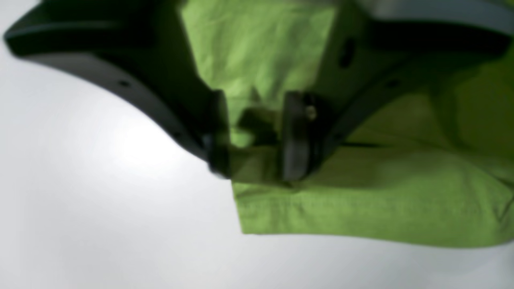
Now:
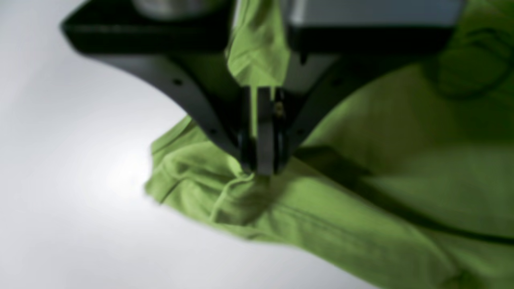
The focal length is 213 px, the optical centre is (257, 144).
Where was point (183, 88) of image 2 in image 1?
on the gripper
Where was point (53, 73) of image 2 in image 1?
out of view
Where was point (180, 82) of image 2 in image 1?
on the gripper
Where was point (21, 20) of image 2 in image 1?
out of view
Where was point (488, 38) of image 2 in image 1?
out of view
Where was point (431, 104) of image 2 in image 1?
out of view
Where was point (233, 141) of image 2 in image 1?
on the gripper
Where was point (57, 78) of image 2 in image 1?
out of view
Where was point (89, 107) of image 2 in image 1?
out of view
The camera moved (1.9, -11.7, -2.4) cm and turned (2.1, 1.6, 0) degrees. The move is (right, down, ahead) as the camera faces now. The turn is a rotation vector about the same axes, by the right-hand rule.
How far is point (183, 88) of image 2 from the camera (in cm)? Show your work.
Same point in image 1: it moves with the camera, so can't triangulate
Depth by eye ≈ 6.0 cm
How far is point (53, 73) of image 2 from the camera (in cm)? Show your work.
Same point in image 1: out of view, so can't triangulate
Depth by eye ≈ 21.2 cm
